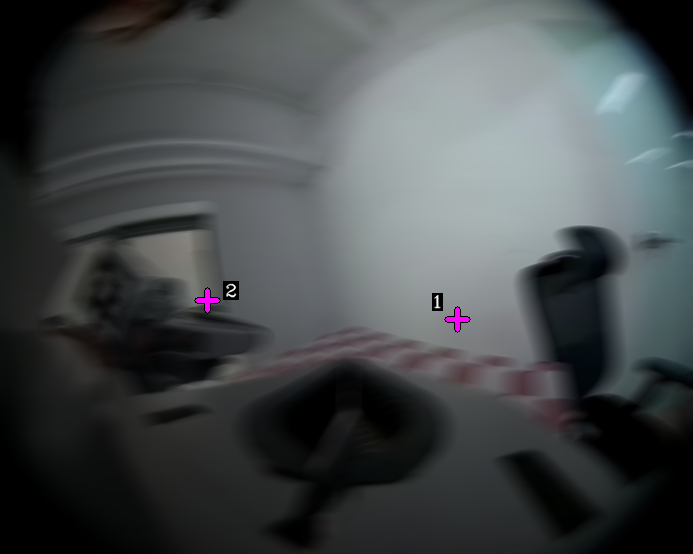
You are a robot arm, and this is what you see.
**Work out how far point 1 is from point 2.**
2.015 m

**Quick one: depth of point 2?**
1.241 m

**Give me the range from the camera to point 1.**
0.871 m

